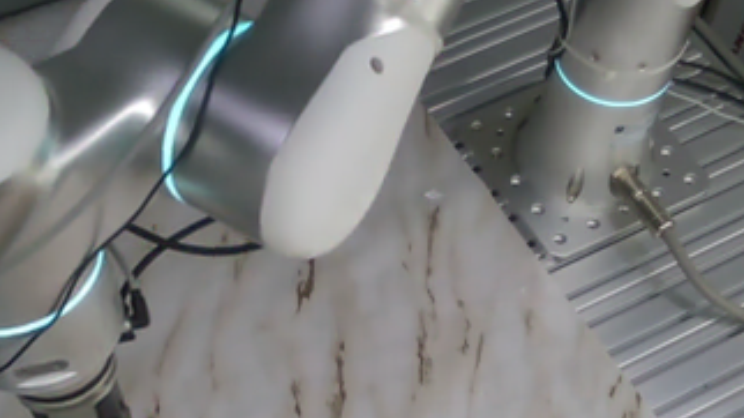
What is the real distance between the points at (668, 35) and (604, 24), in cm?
6.3
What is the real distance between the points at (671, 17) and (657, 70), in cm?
7.4
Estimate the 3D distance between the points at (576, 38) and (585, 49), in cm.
1.5
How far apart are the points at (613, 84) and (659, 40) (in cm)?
6.7
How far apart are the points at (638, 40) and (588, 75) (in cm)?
7.0
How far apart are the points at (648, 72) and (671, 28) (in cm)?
5.6
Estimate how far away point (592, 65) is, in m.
1.06
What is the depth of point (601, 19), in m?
1.01
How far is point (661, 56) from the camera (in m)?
1.04
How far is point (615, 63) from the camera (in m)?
1.04
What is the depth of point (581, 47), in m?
1.05
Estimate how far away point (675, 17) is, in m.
0.99
